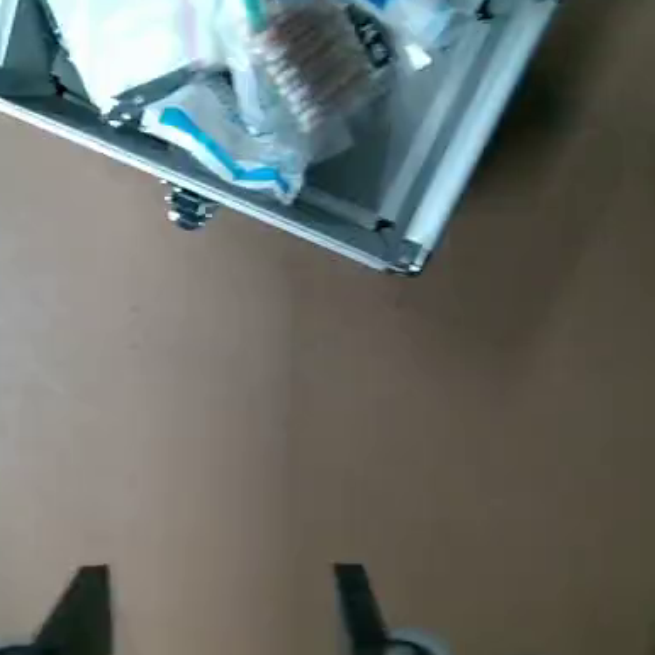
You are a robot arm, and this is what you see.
If the end effector should aim straight at the metal case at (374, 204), what in-plane move is needed? No need to be exact. Spell it out.
=> eight centimetres right and twelve centimetres up
I need the approach-axis distance from the fingertips to the metal case. No need to be exact. Spell it out.
=> thirty centimetres
